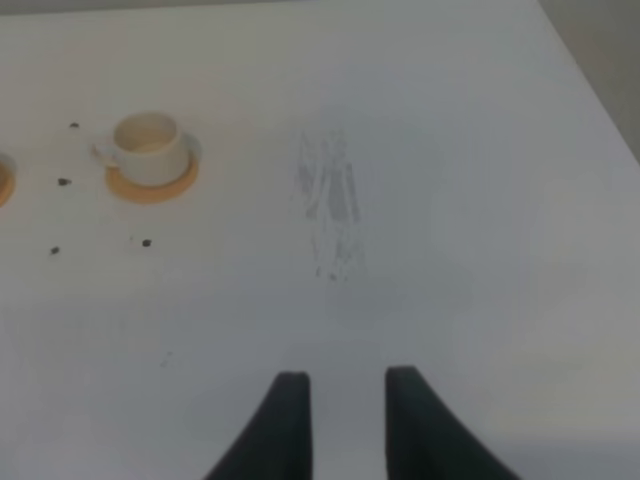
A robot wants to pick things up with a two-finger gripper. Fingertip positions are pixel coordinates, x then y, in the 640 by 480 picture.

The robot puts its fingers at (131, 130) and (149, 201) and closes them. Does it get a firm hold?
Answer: Yes

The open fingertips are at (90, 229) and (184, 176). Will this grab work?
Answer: No

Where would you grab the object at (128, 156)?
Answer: [[114, 191], [203, 145]]

